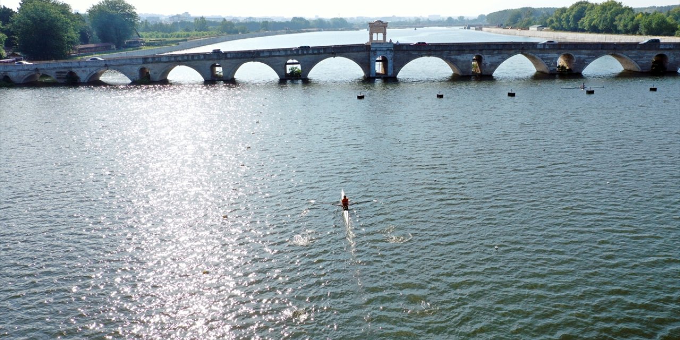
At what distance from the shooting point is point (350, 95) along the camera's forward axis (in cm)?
7756

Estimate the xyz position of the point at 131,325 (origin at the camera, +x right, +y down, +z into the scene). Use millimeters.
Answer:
(-9444, 7062, 22453)

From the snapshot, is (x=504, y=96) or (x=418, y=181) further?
(x=504, y=96)

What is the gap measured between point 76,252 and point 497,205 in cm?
2636

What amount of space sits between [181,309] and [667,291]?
75.9 ft

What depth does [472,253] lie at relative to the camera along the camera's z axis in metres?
27.4

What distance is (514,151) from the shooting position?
145ft

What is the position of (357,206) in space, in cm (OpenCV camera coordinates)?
(121, 248, 3381)

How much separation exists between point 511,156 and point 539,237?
15138 mm

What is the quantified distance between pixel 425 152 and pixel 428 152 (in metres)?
0.29

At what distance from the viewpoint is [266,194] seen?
36438mm

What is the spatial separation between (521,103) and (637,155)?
25201 mm

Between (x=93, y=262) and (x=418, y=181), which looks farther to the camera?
(x=418, y=181)

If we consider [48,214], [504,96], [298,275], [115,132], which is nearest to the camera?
[298,275]

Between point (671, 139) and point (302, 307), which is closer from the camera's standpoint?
point (302, 307)

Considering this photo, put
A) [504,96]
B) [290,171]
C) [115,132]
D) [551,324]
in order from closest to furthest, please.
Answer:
[551,324]
[290,171]
[115,132]
[504,96]

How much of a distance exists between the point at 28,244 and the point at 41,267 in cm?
358

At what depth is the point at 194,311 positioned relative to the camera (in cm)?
2327

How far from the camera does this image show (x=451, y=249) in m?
27.8

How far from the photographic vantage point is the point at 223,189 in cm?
3788

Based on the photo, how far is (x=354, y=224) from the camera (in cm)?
3123

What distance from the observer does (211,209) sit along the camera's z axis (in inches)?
1356

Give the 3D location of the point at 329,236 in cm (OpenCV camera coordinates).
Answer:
(-66, 402, 2988)
